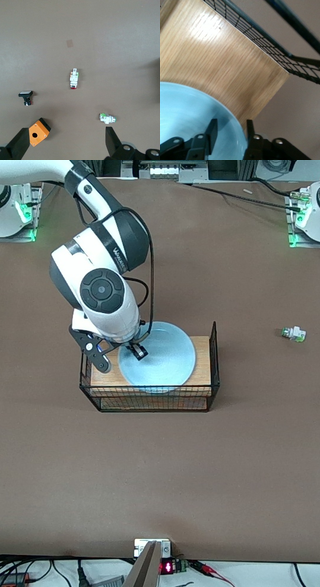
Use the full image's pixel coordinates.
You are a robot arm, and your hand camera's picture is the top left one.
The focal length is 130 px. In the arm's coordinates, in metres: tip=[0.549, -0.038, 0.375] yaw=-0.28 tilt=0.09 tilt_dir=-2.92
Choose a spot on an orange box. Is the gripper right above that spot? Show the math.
Orange box: pixel (38, 132)
Spot straight below the gripper: (81, 84)
Error right in the picture ≈ -0.170 m
Error up in the picture ≈ -0.182 m
Picture right, in the arm's axes = (cos(yaw), sin(yaw)) = (cos(-0.28), sin(-0.28)) = (0.961, -0.276)
Picture up, in the arm's axes = (-sin(yaw), cos(yaw)) = (0.276, 0.961)
Move = error right × picture right + error up × picture up = -0.170 × (0.961, -0.276) + (-0.182) × (0.276, 0.961) = (-0.214, -0.128) m
New position = tip + move = (0.549, -0.038) + (-0.214, -0.128) = (0.335, -0.166) m
Distance to move = √((-0.214)² + (-0.128)²) = 0.249 m
Lined up (within 0.02 m)? 0.249 ≥ 0.02, so no
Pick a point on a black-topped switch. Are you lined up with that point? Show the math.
Black-topped switch: pixel (26, 97)
Spot straight below the gripper: (81, 84)
Error right in the picture ≈ -0.228 m
Error up in the picture ≈ -0.047 m
Picture right, in the arm's axes = (cos(yaw), sin(yaw)) = (cos(-0.28), sin(-0.28)) = (0.961, -0.276)
Picture up, in the arm's axes = (-sin(yaw), cos(yaw)) = (0.276, 0.961)
Move = error right × picture right + error up × picture up = -0.228 × (0.961, -0.276) + (-0.047) × (0.276, 0.961) = (-0.232, 0.018) m
New position = tip + move = (0.549, -0.038) + (-0.232, 0.018) = (0.317, -0.020) m
Distance to move = √((-0.232)² + 0.018²) = 0.233 m
Lined up (within 0.02 m)? 0.233 ≥ 0.02, so no
